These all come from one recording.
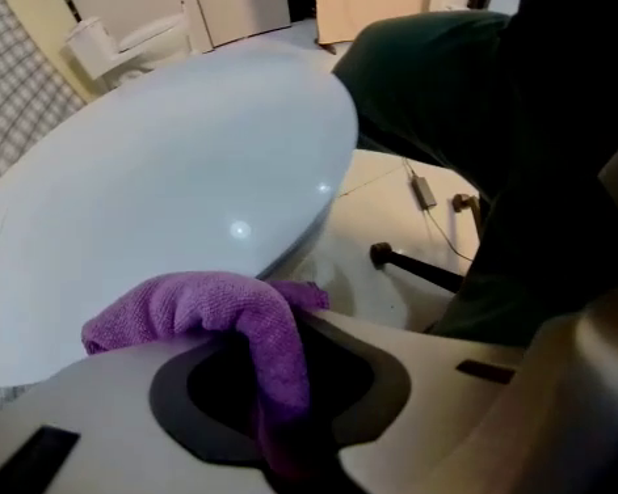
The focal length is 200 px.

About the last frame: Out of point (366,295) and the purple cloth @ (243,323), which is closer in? The purple cloth @ (243,323)
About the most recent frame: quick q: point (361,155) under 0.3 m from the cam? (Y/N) N
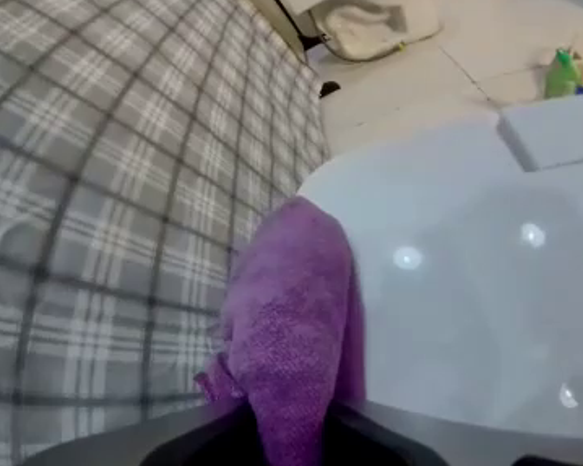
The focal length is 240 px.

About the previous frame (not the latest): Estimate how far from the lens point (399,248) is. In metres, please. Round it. 0.60 m
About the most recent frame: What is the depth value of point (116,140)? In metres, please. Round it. 0.19 m
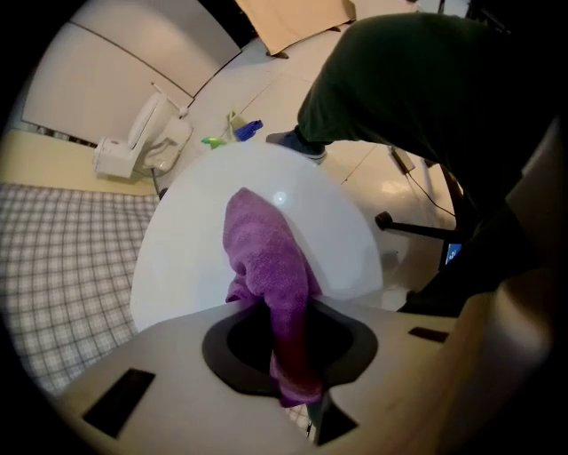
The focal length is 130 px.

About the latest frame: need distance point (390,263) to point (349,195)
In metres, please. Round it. 0.34 m
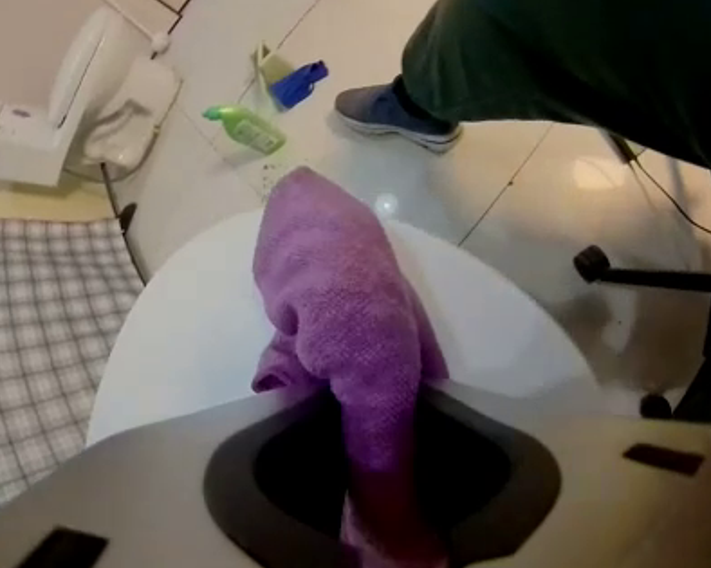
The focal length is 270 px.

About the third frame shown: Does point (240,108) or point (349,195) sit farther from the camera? Point (240,108)
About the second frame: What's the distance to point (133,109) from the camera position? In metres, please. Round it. 0.21 m
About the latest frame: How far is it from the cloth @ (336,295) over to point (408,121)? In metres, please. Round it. 0.53 m
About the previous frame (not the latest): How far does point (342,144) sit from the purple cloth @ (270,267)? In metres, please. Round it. 0.66 m
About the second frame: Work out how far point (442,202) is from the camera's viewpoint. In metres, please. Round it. 0.12 m
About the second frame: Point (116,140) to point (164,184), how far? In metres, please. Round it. 0.06 m
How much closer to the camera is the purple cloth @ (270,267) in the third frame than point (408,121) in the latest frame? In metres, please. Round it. 0.40 m
